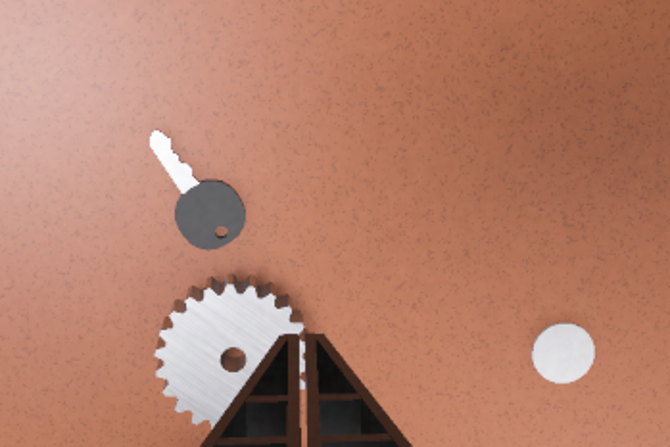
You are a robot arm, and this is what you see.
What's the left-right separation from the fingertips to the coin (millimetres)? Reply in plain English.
Roughly 85 mm to the right for the coin.
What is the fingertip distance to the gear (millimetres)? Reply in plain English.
It measures 140 mm.
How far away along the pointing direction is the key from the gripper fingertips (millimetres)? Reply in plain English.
Approximately 139 mm.
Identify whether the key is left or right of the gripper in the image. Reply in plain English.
For the key, it's left.
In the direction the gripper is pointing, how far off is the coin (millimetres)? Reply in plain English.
141 mm more.
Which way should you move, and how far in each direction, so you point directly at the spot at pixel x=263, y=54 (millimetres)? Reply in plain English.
You'd go 10 mm to the left and 34 mm up.
